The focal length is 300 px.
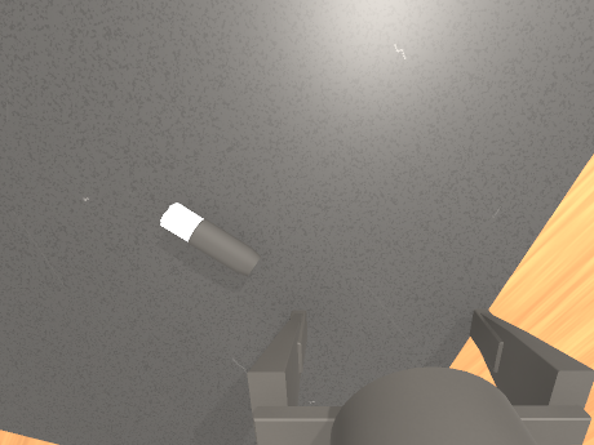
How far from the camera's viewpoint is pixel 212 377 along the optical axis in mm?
193

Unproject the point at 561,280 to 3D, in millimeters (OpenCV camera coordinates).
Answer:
(142, 31, 144)

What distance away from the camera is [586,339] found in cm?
15.2

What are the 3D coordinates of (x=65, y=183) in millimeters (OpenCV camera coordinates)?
(-110, -18, 165)

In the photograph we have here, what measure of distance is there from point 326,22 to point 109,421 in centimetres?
27.2

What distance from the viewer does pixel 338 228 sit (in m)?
0.152

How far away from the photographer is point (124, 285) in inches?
7.07

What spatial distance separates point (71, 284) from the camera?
18.4cm

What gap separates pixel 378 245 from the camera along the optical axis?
15.1 centimetres

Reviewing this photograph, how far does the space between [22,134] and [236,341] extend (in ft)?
0.473

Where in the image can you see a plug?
[211,239]

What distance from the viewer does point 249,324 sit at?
17.7cm

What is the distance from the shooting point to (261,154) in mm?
146

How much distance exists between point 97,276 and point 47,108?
0.084 metres
